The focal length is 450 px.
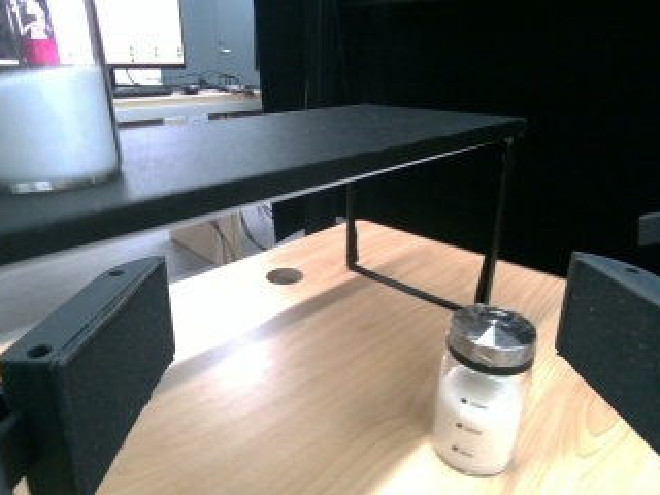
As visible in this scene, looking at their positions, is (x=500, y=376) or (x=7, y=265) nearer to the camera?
(x=7, y=265)

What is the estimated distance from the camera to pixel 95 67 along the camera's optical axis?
0.642ft

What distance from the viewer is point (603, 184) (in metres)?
1.113

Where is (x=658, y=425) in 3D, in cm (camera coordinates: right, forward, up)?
(5.5, 7.6, -3.0)

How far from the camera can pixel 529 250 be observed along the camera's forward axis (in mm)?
1270

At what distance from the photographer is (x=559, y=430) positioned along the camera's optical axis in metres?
0.400

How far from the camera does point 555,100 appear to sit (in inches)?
45.70

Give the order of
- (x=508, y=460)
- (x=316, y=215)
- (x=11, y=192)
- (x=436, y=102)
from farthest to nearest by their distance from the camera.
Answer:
(x=316, y=215) → (x=436, y=102) → (x=508, y=460) → (x=11, y=192)

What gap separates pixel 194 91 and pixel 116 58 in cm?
34.7

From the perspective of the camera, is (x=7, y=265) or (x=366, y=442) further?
(x=366, y=442)

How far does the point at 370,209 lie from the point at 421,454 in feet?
4.769

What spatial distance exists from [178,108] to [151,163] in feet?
5.131

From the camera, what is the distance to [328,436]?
389mm

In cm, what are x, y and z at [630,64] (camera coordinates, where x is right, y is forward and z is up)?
(67.8, 102.5, 41.3)

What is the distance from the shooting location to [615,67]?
1047mm

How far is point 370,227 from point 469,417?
584 mm

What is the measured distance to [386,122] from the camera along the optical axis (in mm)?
404

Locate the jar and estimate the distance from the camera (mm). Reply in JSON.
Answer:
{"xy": [481, 388], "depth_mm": 328}
